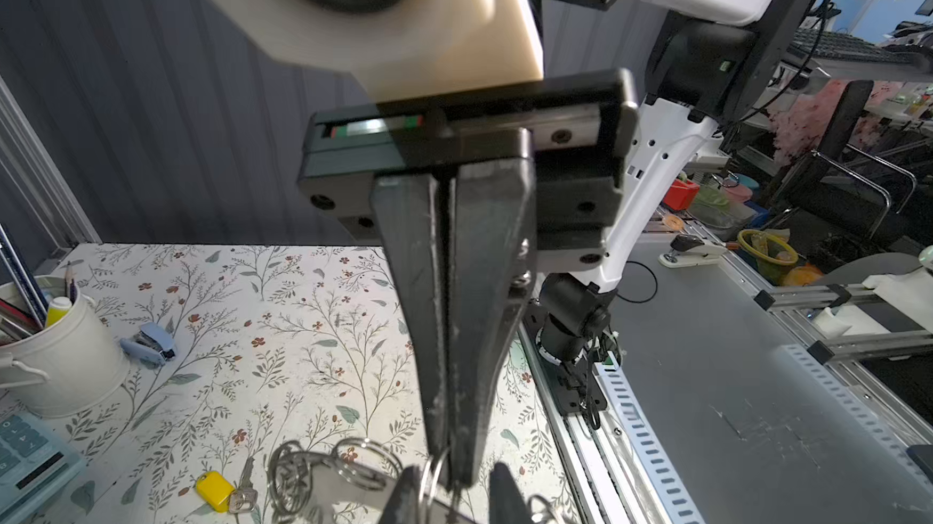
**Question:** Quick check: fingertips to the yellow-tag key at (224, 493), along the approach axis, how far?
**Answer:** Approx. 175mm.

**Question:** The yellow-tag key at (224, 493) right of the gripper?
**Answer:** Nope.

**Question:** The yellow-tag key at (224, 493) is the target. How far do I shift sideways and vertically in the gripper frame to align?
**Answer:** Left 229mm and down 256mm.

